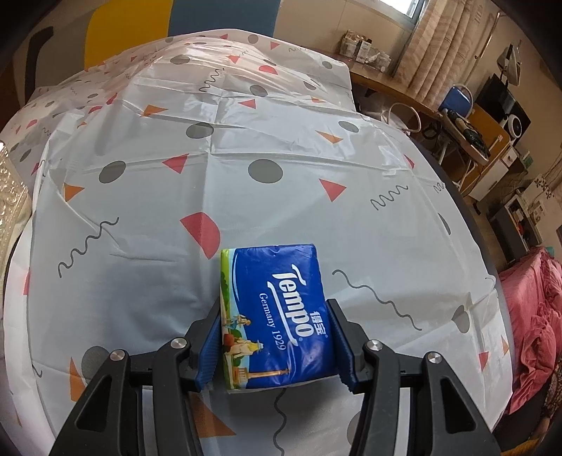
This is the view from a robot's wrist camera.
Question: Give me the difference in range between the spot at 211,297 and the spot at 241,310, the first being farther. Use cm. Tell me briefly.
Answer: by 2.5 cm

Question: distance from camera to the spot at 134,218 (cm)? Tell me briefly.
Answer: The depth is 13.8 cm.

Question: Give me the direct distance from the spot at 241,310 to the spot at 134,218. Use cm. Tell me briefly.
Answer: That's roughly 11.3 cm.

Question: The spot at 296,387 is how far from the camera (cm)? Tell me briefly.
Answer: It's about 10.3 cm away.

Question: When you look at this picture and think about how far things are from the camera, which would you say is nearer, the spot at 398,184 or the spot at 291,204? Tell me briefly.
Answer: The spot at 291,204, it seems.

Question: 20 cm — is the spot at 98,238 closer than that to the camera? Reply YES or NO.
Answer: YES

